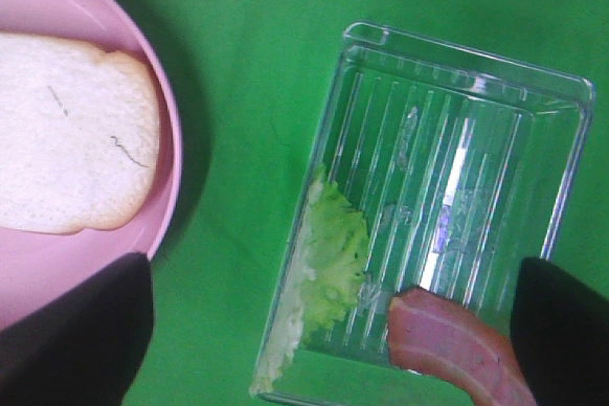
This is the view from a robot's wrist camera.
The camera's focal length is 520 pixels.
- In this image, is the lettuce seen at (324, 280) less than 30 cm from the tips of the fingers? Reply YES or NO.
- YES.
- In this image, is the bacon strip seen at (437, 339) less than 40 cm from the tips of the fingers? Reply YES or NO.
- YES.
